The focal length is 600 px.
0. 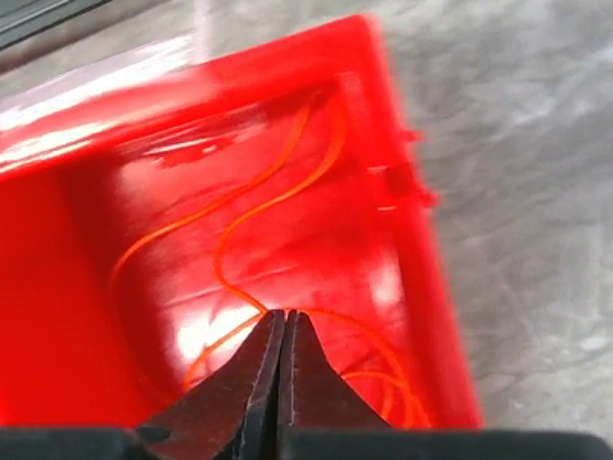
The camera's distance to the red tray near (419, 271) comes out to 13.5 cm.
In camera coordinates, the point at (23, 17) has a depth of 17.9 cm.
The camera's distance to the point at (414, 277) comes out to 13.8 cm.
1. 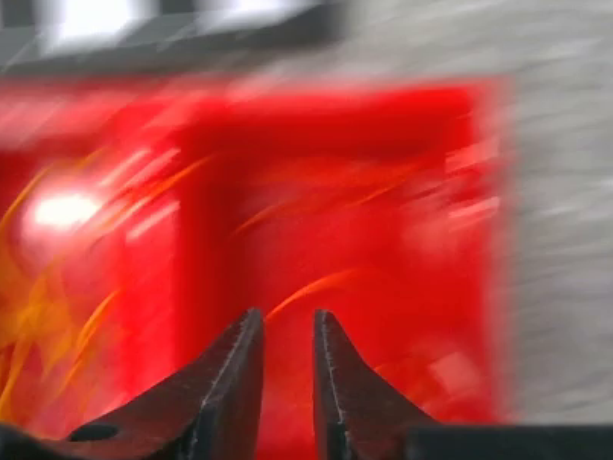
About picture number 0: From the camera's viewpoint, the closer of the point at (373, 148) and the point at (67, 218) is the point at (373, 148).
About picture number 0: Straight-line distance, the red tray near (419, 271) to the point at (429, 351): 2.1 cm.
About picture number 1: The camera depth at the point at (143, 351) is 20.1 cm.
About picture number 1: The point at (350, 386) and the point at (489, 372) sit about 12.1 cm from each other.
